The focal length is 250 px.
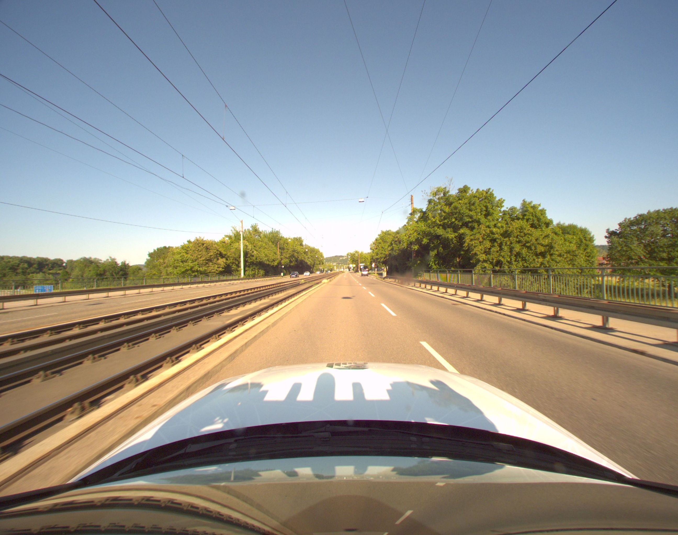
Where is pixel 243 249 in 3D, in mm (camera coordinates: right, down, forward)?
(-21412, -3381, 54096)

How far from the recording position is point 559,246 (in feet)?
71.4

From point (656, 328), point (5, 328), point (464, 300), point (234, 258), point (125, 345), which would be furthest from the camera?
point (234, 258)

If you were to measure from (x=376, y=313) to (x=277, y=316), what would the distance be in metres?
3.23

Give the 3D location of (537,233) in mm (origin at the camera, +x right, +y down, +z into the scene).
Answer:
(15516, -2607, 20336)

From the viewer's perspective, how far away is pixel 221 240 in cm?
5859

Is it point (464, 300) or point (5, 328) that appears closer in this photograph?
point (5, 328)

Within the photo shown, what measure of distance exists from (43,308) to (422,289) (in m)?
21.4

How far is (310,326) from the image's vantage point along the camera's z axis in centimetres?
683

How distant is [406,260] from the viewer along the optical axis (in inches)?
1617

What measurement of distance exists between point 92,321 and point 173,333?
347 cm

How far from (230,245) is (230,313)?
5103 cm

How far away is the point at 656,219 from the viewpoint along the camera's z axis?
137 feet

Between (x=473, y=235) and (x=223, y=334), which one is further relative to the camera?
(x=473, y=235)

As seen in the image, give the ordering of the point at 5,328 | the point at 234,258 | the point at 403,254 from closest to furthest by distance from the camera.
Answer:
1. the point at 5,328
2. the point at 403,254
3. the point at 234,258

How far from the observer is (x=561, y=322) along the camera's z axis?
6.59 metres

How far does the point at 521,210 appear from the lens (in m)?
24.2

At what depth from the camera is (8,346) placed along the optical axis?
5515 mm

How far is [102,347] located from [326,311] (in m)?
5.87

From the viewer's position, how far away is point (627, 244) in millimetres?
42474

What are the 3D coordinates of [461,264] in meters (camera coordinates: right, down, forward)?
(13.87, -0.21, 29.97)

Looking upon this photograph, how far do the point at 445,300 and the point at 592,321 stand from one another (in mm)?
5873

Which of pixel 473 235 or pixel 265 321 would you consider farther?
pixel 473 235
